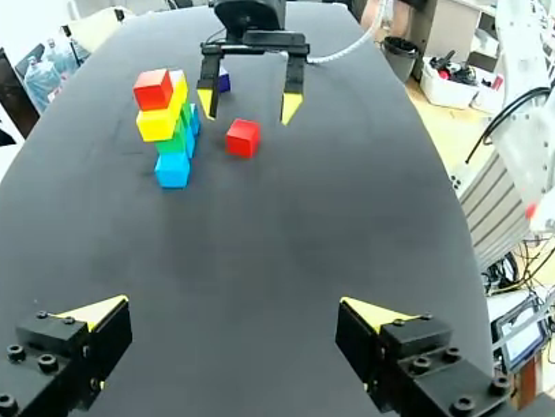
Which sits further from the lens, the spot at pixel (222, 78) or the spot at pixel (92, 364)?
The spot at pixel (222, 78)
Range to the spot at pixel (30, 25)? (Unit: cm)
137.9 cm
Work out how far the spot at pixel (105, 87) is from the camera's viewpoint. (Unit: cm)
44.0 cm
